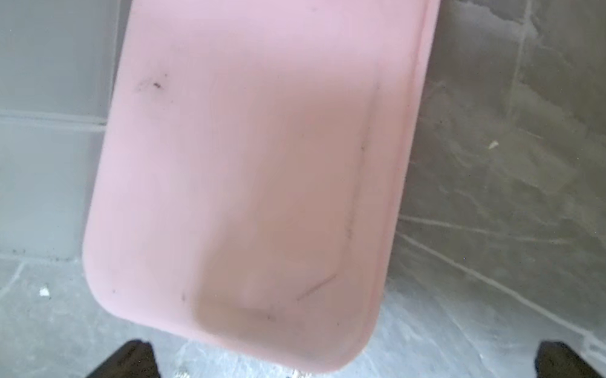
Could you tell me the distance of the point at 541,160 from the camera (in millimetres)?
128

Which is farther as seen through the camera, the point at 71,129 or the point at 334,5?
the point at 71,129

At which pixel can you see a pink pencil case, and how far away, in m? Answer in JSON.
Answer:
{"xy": [277, 49], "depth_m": 0.113}

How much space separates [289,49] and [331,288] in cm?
6.3

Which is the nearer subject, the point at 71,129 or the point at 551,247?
the point at 551,247

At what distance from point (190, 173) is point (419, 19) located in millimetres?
77

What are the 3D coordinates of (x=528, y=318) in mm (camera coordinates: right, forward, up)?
(74, 134, -39)

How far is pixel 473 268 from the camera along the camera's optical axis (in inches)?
5.35

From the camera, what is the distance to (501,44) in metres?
0.128

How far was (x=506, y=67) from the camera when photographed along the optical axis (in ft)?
0.420

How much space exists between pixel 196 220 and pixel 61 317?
0.084 metres

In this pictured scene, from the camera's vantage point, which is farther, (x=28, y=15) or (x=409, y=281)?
(x=28, y=15)

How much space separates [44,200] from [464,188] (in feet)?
0.511

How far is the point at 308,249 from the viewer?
0.116 meters

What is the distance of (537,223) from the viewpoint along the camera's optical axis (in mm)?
130

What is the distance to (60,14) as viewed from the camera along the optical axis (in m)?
0.159

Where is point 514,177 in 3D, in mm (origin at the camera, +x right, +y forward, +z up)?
(70, 131, 4)

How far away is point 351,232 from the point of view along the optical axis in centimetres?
11.4
